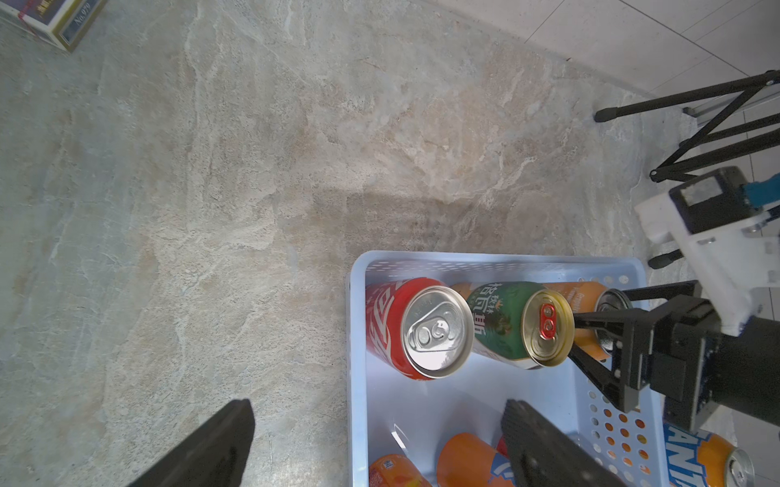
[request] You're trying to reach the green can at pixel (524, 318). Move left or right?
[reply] For the green can at pixel (524, 318), it's right.
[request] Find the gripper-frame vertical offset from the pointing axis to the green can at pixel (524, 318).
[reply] It's 3.7 centimetres down in the gripper's frame.
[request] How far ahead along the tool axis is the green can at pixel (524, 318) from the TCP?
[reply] 9.1 centimetres or so.
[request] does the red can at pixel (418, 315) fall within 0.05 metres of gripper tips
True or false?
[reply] False
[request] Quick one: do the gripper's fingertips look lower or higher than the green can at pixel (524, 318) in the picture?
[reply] In the picture, the gripper's fingertips appear lower than the green can at pixel (524, 318).
